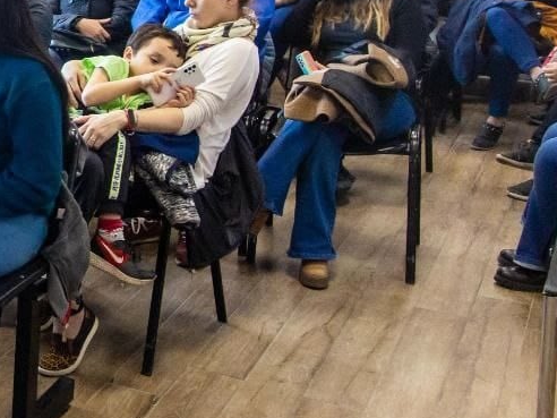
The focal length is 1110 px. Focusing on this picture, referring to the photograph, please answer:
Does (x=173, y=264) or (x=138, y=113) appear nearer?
(x=138, y=113)

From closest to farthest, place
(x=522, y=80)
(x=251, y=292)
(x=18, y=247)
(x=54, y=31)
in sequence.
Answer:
(x=18, y=247), (x=251, y=292), (x=54, y=31), (x=522, y=80)

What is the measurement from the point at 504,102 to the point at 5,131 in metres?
3.48

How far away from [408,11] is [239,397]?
61.1 inches

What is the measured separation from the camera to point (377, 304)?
345cm

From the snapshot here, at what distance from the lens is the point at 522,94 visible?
6.39 meters

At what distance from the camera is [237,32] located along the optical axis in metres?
3.05

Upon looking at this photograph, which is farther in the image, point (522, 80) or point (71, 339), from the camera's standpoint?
point (522, 80)

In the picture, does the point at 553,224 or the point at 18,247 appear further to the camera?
the point at 553,224

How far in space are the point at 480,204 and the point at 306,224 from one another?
3.78ft

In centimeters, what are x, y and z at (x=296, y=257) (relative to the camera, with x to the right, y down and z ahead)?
(5, 15, 355)

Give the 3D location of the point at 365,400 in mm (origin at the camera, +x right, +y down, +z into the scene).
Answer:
(207, 468, 2847)

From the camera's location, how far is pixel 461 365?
308 centimetres

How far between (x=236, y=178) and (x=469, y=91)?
3.72 m

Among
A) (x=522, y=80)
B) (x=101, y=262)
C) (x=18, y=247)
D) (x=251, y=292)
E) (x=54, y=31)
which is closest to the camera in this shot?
(x=18, y=247)

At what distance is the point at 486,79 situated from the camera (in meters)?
6.60

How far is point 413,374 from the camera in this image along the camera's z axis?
3.01m

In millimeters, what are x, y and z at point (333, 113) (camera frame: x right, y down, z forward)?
(164, -289, 3404)

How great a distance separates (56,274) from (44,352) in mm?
491

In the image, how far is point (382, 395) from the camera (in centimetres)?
288

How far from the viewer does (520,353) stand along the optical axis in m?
3.17

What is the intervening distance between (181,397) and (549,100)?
3599mm

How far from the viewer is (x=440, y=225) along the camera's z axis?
165 inches
